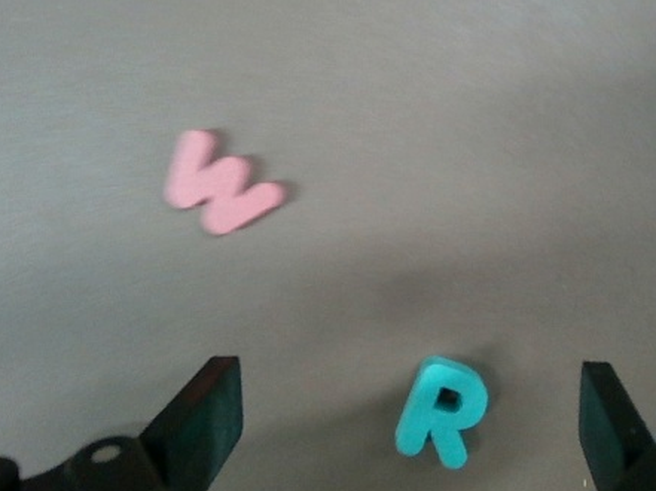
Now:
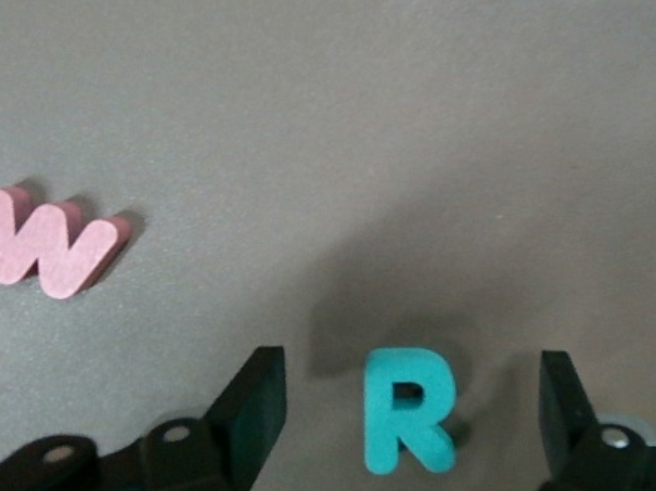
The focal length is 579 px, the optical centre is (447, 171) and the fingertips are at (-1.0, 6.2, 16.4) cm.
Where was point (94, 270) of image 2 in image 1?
[249, 219]
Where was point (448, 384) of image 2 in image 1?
[482, 399]
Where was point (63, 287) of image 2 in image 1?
[220, 225]
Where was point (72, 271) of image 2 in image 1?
[231, 214]
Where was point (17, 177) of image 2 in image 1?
[211, 125]
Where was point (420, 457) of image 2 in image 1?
[442, 454]
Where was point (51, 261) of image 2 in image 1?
[218, 201]
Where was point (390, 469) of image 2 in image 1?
[415, 453]
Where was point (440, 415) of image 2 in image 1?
[469, 422]
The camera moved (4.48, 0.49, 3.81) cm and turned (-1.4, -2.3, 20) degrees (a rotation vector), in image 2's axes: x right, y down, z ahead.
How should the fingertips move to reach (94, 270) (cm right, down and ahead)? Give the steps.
Same point in image 1: (249, 219)
Lens distortion: small
With the camera's turn undone = (249, 219) rotated by (1.4, 2.3, -20) degrees = (300, 264)
Disparity in x = 300 − 94 = 206 px
Pixels from centre = 300 − 447 = -147 px
Depth = (focal length × move right − pixels from centre × move ahead) / disparity = (579 × 4.48 − (-147) × 3.81) / 206 = (2593.92 − (-560.07)) / 206 = 3153.99 / 206 = 15.3 cm
Right of the camera ≈ -9.5 cm
Down from the camera ≈ 2.6 cm
Offset = (right, down, depth) − fingertips = (-9.5, 2.6, 15.3) − (-1.0, 6.2, 16.4) = (-8.5, -3.6, -1.1) cm
Would the fingertips close on that exact spot? no
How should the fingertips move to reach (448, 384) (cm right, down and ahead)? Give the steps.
Same point in image 1: (482, 399)
Lens distortion: small
With the camera's turn undone = (482, 399) rotated by (1.4, 2.3, -20) degrees = (578, 355)
Disparity in x = 578 − 448 = 130 px
Pixels from centre = 578 − 447 = 131 px
Depth = (focal length × move right − pixels from centre × move ahead) / disparity = (579 × 4.48 − 131 × 3.81) / 130 = (2593.92 − 499.11) / 130 = 2094.81 / 130 = 16.1 cm
Right of the camera = (x − centre x) × depth / focal length = (448 − 447) × 16.1 / 579 = 0.0 cm
Down from the camera = (y − centre y) × depth / focal length = (384 − 171) × 16.1 / 579 = 5.9 cm
Offset = (right, down, depth) − fingertips = (0.0, 5.9, 16.1) − (-1.0, 6.2, 16.4) = (1.0, -0.3, -0.3) cm
Would the fingertips close on that exact spot? yes
